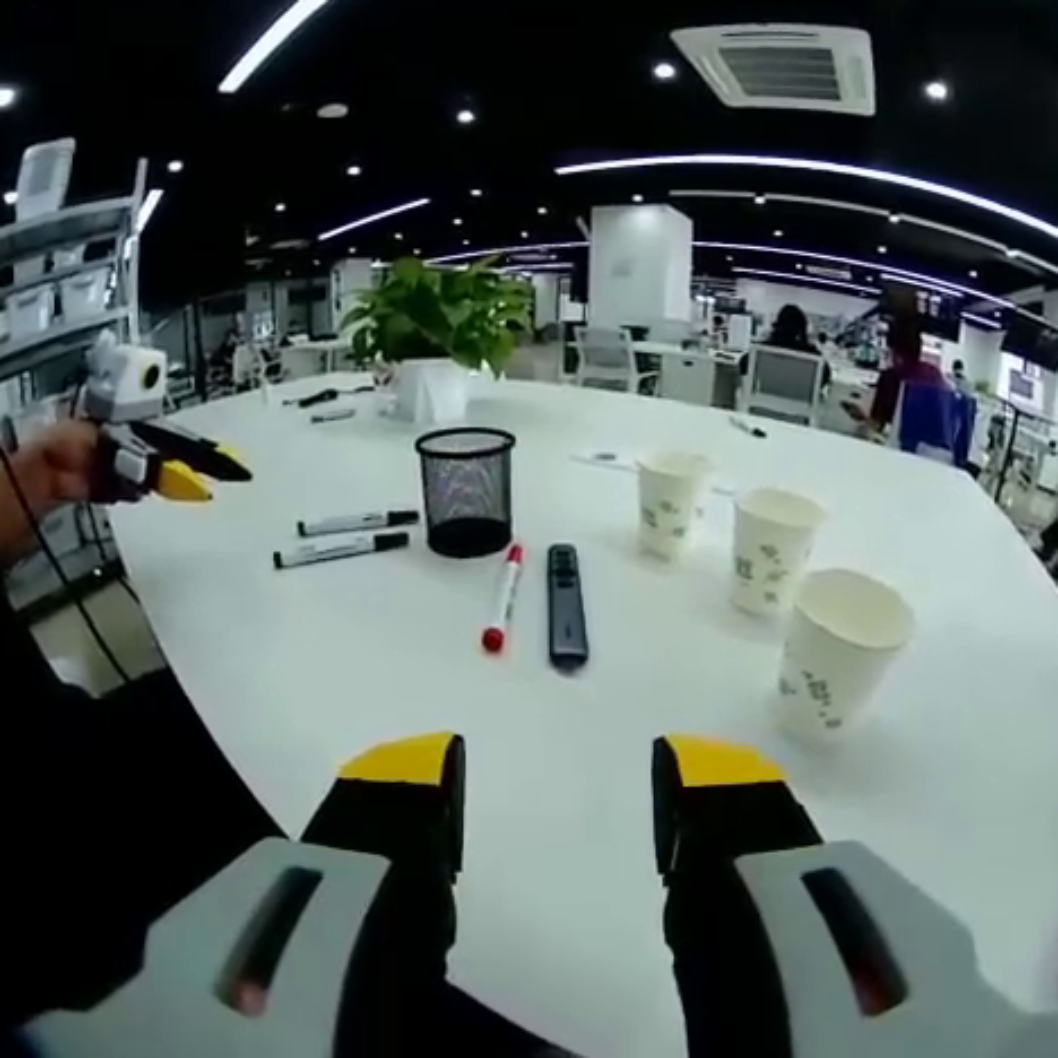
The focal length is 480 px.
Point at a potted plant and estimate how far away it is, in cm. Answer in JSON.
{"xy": [432, 322], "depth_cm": 78.2}
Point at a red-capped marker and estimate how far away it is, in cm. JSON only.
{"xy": [493, 638], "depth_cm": 30.2}
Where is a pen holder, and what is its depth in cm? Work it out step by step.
Position in the image: (464, 460)
Endpoints: (423, 492), (509, 492)
Apparent size = 509 - 423 = 86 px
True size ~ 7.5 cm
Distance from the camera = focal length * true size / apparent size = 480 * 7.5 / 86 = 41.9 cm
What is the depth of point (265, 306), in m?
5.381
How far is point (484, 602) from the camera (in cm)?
35.7
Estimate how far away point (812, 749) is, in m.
0.215
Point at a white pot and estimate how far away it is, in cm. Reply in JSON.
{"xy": [428, 385], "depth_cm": 86.7}
